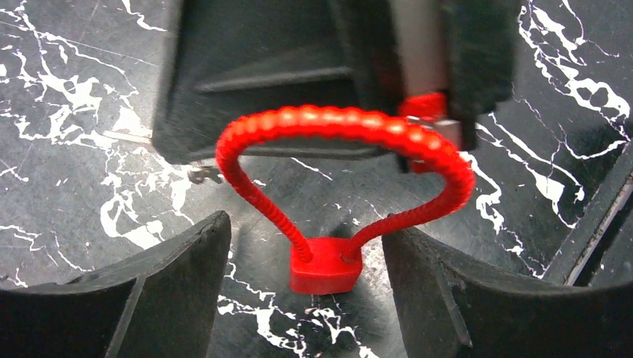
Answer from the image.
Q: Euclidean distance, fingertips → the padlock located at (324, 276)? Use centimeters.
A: 2.8 cm
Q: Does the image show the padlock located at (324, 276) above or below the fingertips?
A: below
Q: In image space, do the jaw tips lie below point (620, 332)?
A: no
